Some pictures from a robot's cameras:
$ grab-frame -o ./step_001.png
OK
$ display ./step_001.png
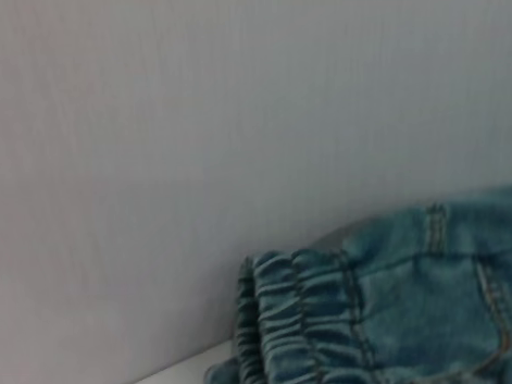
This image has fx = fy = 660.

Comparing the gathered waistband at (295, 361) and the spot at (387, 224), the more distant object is the spot at (387, 224).
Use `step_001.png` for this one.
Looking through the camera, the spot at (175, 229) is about 10.6 inches away.
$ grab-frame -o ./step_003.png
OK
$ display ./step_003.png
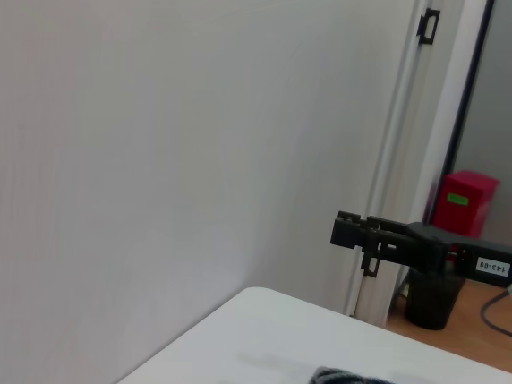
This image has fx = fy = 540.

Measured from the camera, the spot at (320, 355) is 23.2 inches away.
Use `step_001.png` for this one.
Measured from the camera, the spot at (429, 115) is 11.8 inches away.
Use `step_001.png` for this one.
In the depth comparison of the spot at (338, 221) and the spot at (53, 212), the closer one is the spot at (53, 212).
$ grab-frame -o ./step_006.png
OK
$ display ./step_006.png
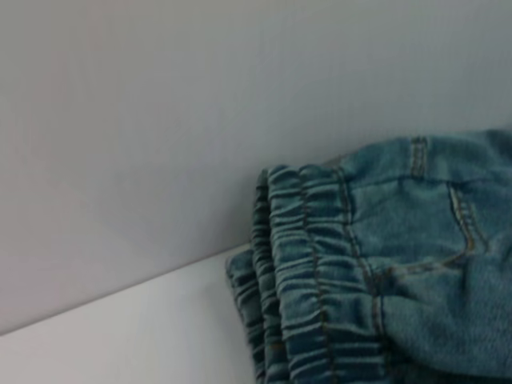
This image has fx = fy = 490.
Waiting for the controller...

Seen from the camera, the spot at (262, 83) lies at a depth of 9.5 inches.
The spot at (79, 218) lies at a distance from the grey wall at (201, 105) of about 3.4 inches.
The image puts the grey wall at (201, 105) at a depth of 9.3 inches.
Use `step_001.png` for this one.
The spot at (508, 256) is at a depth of 13.6 inches.
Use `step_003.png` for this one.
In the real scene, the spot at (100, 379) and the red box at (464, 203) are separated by 89.4 inches, point to point.
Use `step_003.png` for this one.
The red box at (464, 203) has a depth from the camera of 97.0 inches.
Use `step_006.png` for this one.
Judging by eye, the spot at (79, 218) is 9.9 inches from the camera.
